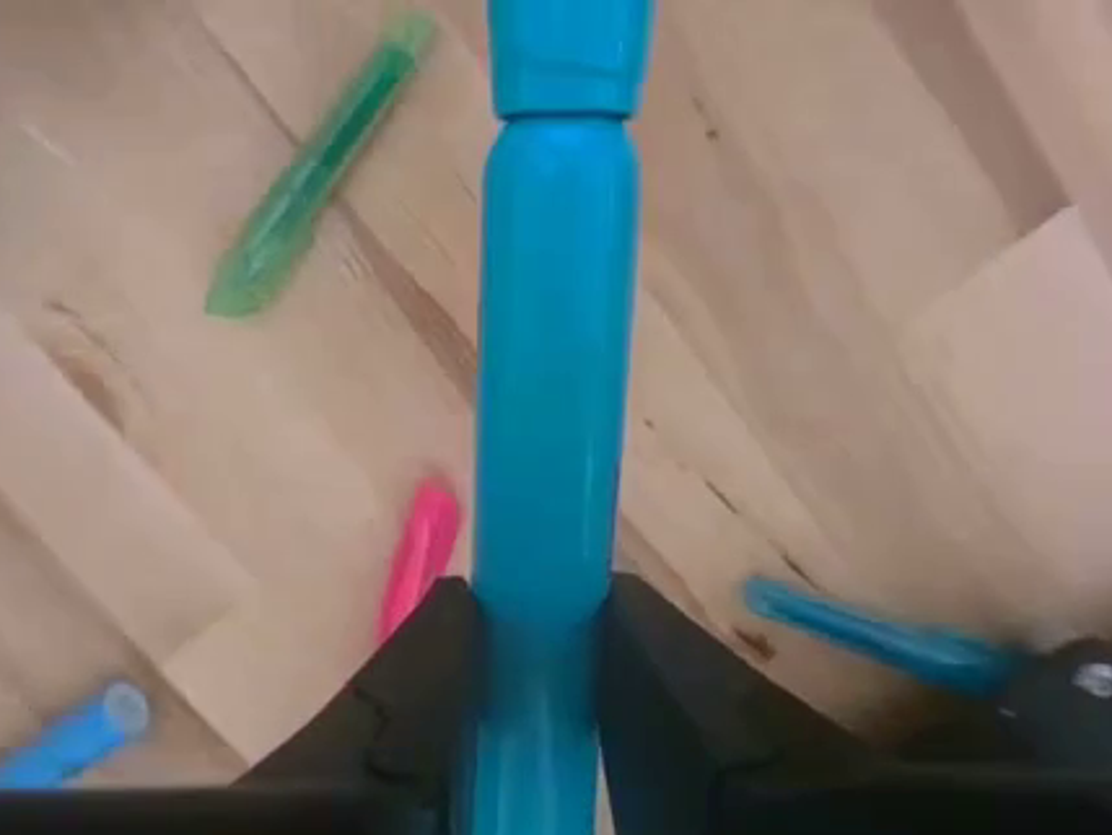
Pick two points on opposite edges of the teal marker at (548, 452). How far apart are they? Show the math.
Actual size ≈ 1.6 cm
Opposite edges: (474, 450), (619, 454)
Size in the image = sqrt((619 - 474)^2 + (454 - 450)^2) = 145 px
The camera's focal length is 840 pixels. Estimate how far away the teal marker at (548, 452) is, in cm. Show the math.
Distance from the camera = focal length * actual size / size in the image = 840 * 1.6 / 145 = 9.3 cm
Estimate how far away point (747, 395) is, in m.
0.224
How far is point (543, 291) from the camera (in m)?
0.088
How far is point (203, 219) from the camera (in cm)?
21.9
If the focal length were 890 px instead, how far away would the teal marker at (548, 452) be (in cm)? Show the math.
Distance from the camera = focal length * actual size / size in the image = 890 * 1.6 / 145 = 9.8 cm
